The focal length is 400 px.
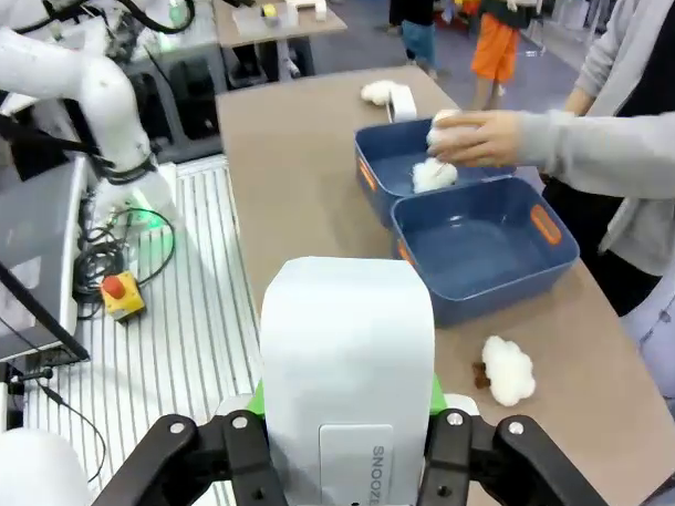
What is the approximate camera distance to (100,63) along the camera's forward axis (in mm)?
633

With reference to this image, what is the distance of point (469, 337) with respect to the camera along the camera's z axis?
58.2 centimetres

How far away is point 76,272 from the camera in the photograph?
0.81 meters

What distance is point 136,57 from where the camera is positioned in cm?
157.0

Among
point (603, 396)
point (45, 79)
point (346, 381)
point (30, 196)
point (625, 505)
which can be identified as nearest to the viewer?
point (346, 381)

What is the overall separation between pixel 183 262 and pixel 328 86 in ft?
1.93

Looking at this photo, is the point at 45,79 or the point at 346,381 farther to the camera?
the point at 45,79

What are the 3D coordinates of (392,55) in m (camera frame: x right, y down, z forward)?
(0.443, -1.600, 2.983)

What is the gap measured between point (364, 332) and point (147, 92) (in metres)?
2.78

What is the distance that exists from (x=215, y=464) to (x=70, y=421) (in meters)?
0.77

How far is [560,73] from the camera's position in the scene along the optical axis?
2.91m

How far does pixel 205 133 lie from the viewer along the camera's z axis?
7.177 feet

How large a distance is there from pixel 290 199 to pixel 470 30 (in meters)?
3.50

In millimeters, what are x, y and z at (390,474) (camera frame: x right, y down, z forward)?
(15, 63, 103)

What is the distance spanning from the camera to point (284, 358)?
0.10 m

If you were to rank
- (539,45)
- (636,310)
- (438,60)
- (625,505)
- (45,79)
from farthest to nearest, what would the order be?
(539,45), (438,60), (636,310), (45,79), (625,505)

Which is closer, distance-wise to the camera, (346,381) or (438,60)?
(346,381)

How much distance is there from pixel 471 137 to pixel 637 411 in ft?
1.68

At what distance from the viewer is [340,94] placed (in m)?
1.00

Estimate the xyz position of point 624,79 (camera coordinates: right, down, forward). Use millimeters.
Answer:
(501, -307, 529)

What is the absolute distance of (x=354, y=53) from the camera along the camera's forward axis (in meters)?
3.01

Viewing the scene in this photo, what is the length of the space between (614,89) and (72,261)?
1.19m
